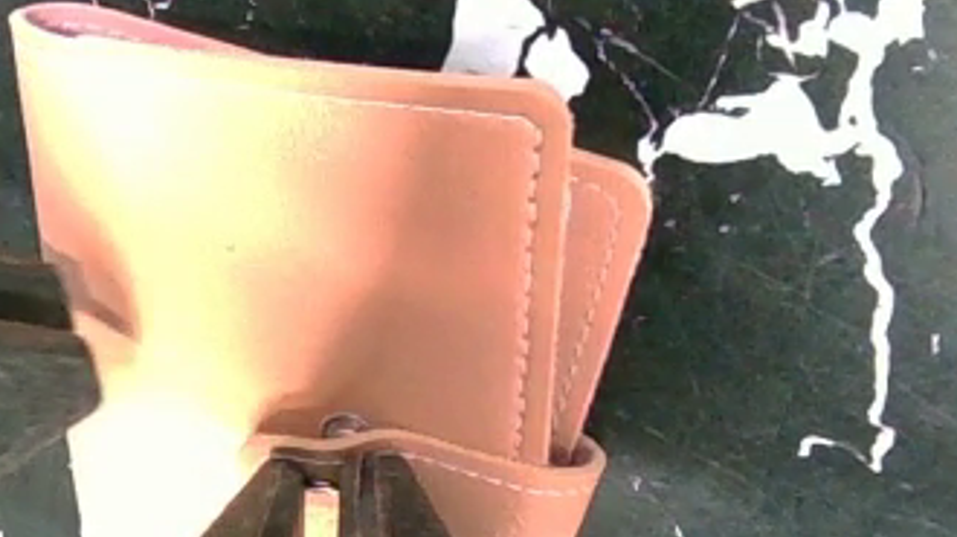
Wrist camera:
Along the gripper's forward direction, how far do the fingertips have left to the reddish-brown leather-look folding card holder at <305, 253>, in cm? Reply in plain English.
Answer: Moving straight along its axis, the tool tip reaches the level of the reddish-brown leather-look folding card holder at <305, 253> after 1.3 centimetres.
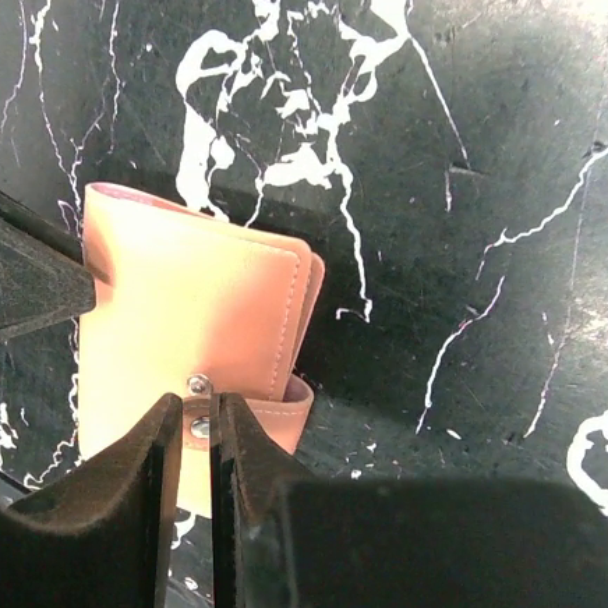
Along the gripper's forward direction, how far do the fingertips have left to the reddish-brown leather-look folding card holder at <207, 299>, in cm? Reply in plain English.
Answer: Moving straight along its axis, the tool tip reaches the level of the reddish-brown leather-look folding card holder at <207, 299> after 2.6 centimetres.
